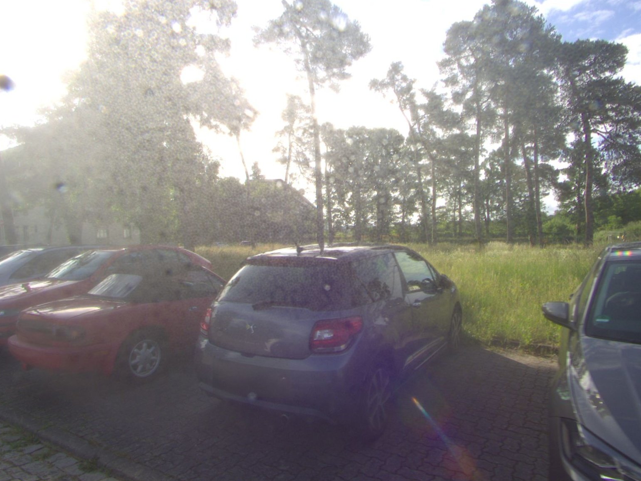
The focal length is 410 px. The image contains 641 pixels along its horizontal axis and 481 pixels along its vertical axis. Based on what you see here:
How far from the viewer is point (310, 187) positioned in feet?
192

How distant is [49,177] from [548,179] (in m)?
48.7

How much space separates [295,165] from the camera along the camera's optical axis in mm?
62371

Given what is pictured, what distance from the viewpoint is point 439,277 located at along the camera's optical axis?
16.2ft

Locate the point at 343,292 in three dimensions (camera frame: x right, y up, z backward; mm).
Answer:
(172, -387, -3136)

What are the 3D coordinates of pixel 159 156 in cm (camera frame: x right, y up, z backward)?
(-603, 300, -1529)

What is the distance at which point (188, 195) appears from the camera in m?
17.8

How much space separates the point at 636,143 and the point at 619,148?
90.4 inches

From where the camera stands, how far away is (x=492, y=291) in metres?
8.05

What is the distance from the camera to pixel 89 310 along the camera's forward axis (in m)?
4.20

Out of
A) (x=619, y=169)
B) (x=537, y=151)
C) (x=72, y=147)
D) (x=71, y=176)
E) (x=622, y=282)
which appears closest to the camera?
(x=622, y=282)

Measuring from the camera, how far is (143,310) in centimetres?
444

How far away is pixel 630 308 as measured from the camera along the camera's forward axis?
3.16 m

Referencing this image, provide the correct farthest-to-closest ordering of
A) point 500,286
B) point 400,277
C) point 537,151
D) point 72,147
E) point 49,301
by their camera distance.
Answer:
point 537,151 > point 72,147 > point 500,286 > point 49,301 > point 400,277

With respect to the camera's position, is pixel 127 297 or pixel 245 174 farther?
pixel 245 174

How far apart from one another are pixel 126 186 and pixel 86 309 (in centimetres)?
1089

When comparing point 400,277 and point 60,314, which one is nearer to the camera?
point 400,277

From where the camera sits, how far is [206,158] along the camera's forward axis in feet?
54.1

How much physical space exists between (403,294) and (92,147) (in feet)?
41.9

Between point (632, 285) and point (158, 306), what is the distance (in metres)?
4.39

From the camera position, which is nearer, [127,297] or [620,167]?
[127,297]

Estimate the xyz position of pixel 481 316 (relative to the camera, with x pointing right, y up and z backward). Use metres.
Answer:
(2.45, -1.12, -6.27)

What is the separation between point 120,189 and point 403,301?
42.5 ft
